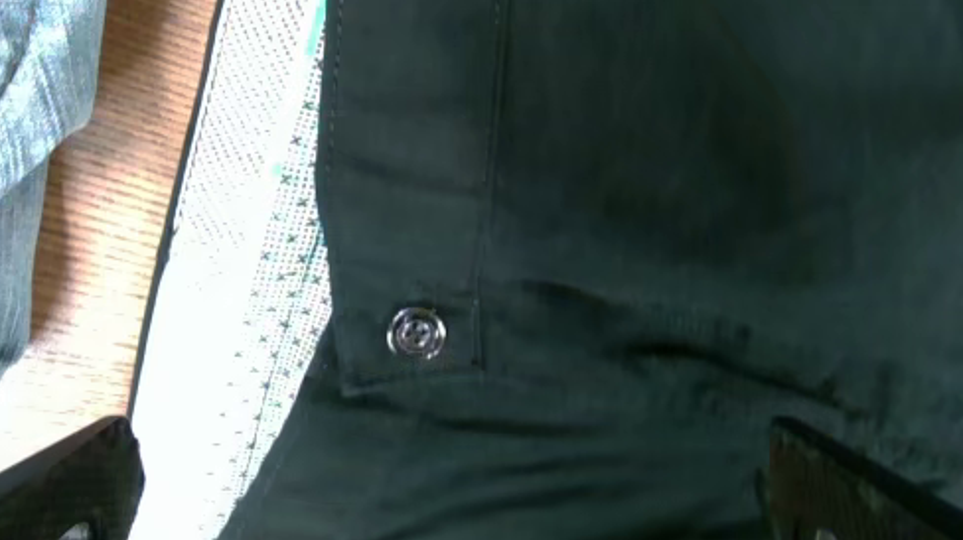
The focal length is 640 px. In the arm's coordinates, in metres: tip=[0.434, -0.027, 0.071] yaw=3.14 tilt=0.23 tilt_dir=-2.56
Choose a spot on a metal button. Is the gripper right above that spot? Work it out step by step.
Metal button: at (417, 330)
Where the gripper would land: (394, 259)
Error right in the image ~ 0.005 m
Error up in the image ~ -0.020 m
Image right, in the arm's axes = (cos(yaw), sin(yaw)) = (cos(3.14), sin(3.14)) = (-1.000, 0.002)
Image up, in the arm's axes = (-sin(yaw), cos(yaw)) = (-0.002, -1.000)
Move = error right * image right + error up * image up = 0.005 * (-1.000, 0.002) + (-0.020) * (-0.002, -1.000) = (-0.005, 0.020) m
Target = tip + move = (0.434, -0.027) + (-0.005, 0.020) = (0.429, -0.007) m
Distance to move = sqrt((-0.005)**2 + 0.020**2) = 0.021 m
Lined up (within 0.02 m)? 0.021 >= 0.02, so no
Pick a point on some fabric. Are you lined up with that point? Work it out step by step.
Fabric: at (701, 152)
Where the gripper would land: (394, 259)
Error right in the image ~ 0.084 m
Error up in the image ~ 0.025 m
Image right, in the arm's axes = (cos(yaw), sin(yaw)) = (cos(3.14), sin(3.14)) = (-1.000, 0.002)
Image up, in the arm's axes = (-sin(yaw), cos(yaw)) = (-0.002, -1.000)
Move = error right * image right + error up * image up = 0.084 * (-1.000, 0.002) + 0.025 * (-0.002, -1.000) = (-0.084, -0.025) m
Target = tip + move = (0.434, -0.027) + (-0.084, -0.025) = (0.350, -0.052) m
Distance to move = sqrt((-0.084)**2 + (-0.025)**2) = 0.088 m
Lined up (within 0.02 m)? 0.088 >= 0.02, so no
